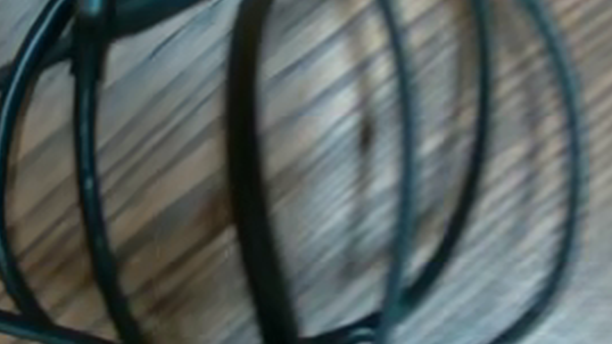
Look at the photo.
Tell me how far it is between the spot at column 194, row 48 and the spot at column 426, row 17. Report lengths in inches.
2.3 inches.
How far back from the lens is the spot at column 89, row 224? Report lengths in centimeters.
17.7 centimeters.
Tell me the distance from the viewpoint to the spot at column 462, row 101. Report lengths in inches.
7.5 inches.
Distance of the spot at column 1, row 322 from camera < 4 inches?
Nope.
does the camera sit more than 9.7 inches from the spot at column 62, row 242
Nope.
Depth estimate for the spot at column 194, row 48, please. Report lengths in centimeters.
17.9 centimeters.
